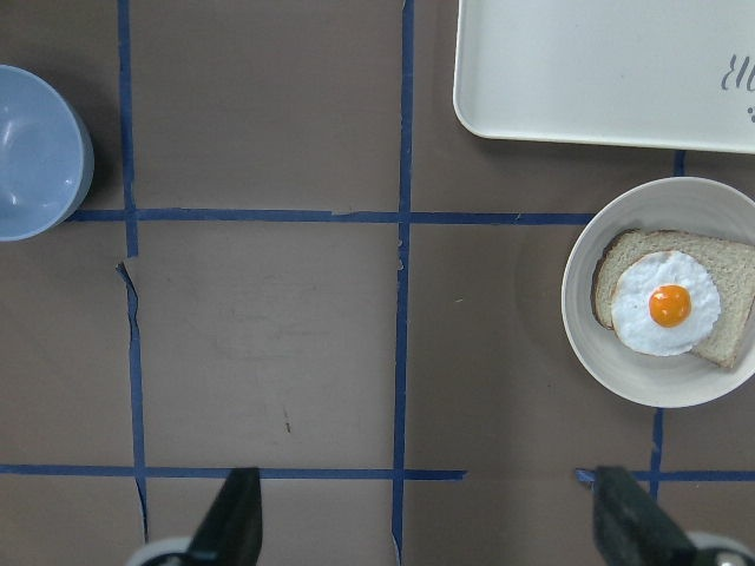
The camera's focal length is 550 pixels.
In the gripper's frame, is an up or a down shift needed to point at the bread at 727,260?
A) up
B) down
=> A)
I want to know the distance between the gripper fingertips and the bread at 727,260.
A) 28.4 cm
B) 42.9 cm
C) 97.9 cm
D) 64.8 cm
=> B)
